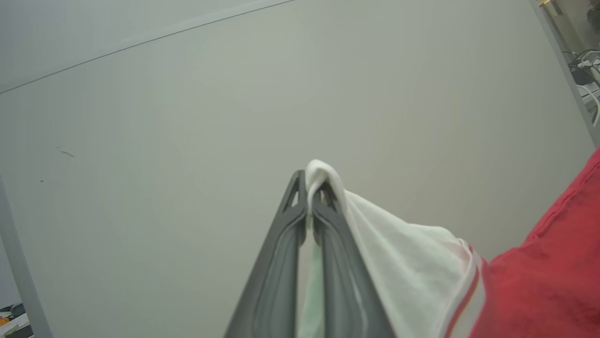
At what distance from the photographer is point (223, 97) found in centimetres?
44.6

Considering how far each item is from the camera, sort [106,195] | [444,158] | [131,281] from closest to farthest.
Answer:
[131,281] → [106,195] → [444,158]

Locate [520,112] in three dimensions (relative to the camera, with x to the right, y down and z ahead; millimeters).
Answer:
(526, -115, 523)

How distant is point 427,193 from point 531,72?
0.418 m

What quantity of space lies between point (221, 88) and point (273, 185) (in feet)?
0.725

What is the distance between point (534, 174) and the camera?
1.737ft

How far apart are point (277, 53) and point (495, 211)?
0.612m

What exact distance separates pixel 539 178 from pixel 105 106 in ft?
3.364

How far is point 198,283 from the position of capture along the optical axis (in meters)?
0.382

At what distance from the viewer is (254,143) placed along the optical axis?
44.9 cm

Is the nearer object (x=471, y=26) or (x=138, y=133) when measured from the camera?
(x=138, y=133)

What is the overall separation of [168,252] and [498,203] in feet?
2.278

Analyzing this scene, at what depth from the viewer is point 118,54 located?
0.499 metres

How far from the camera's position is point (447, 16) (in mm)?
533

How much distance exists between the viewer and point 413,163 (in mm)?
492

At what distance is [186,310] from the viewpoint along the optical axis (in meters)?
0.377

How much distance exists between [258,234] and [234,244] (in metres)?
0.051

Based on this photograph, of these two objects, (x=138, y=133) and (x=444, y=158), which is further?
(x=444, y=158)

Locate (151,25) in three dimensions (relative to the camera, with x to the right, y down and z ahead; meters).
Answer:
(-0.338, -0.310, 0.504)

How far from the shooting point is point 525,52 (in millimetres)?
542

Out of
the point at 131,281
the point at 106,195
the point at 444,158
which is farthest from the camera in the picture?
the point at 444,158

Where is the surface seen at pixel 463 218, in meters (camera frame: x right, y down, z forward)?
(0.366, 0.129, 0.499)
